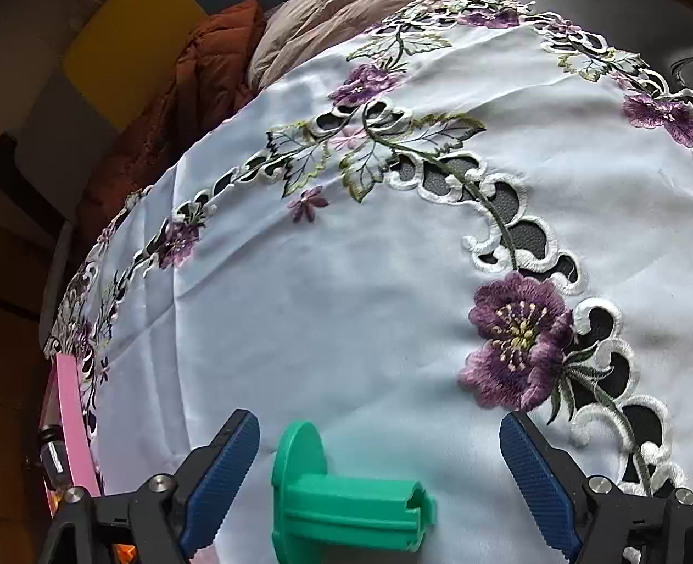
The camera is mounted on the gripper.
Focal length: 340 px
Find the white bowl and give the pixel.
Not in frame.
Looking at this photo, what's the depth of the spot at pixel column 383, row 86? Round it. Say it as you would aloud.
Twenty-four centimetres.
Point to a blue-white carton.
Not in the image.
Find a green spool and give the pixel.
column 348, row 504
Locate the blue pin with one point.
Not visible.
